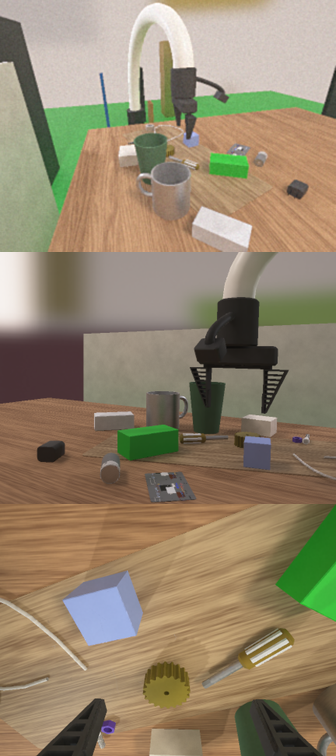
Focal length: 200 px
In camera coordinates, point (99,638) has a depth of 5.9 inches.
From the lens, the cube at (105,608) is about 5.4 inches away.
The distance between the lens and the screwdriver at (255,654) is 7.2 inches.
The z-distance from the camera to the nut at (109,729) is 10.5 inches.
